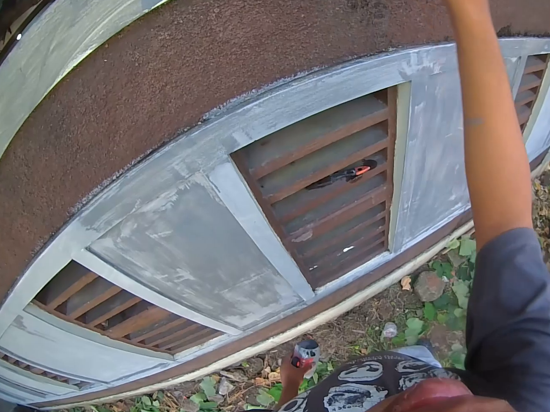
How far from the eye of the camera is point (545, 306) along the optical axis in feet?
0.45

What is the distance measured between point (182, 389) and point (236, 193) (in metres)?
1.62

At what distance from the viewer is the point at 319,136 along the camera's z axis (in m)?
0.51

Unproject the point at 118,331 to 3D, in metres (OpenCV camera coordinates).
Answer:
(-0.596, 0.431, 0.739)

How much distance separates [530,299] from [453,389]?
199mm

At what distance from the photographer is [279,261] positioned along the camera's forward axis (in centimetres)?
72.4

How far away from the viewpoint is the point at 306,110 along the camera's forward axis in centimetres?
40.1

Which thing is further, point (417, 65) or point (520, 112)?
point (520, 112)

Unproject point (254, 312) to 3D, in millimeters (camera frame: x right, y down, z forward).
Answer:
(-91, 398, 924)

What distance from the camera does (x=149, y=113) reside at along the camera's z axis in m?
0.33

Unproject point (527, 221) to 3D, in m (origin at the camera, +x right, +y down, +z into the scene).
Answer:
(0.297, 0.016, 0.200)

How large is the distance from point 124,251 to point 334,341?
1.30 meters

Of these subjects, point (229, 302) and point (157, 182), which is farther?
point (229, 302)

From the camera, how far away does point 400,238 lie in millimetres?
916

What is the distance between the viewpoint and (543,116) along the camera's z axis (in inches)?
28.06

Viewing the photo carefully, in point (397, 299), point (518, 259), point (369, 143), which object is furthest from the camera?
point (397, 299)

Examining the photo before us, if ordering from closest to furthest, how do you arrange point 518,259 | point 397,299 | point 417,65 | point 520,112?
1. point 518,259
2. point 417,65
3. point 520,112
4. point 397,299

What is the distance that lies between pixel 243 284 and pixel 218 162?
0.44 m

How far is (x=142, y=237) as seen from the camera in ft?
1.55

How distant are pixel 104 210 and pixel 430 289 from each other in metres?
1.63

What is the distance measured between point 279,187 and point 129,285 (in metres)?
0.45

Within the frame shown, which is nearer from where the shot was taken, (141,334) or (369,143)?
(369,143)

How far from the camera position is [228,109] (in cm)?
36.8
